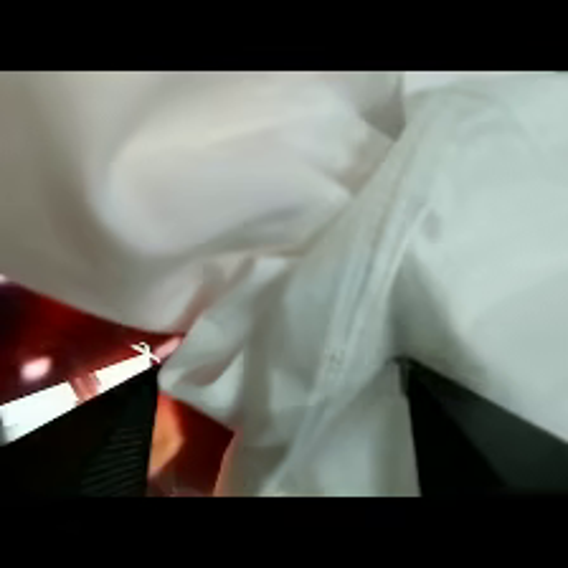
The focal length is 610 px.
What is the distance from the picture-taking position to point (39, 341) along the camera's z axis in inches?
5.16

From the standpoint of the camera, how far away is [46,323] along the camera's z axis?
0.131 meters

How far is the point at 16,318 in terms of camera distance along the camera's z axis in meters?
0.127

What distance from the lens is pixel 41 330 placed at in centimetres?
13.1

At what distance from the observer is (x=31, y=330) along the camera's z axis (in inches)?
5.10

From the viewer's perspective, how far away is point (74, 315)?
0.438 feet
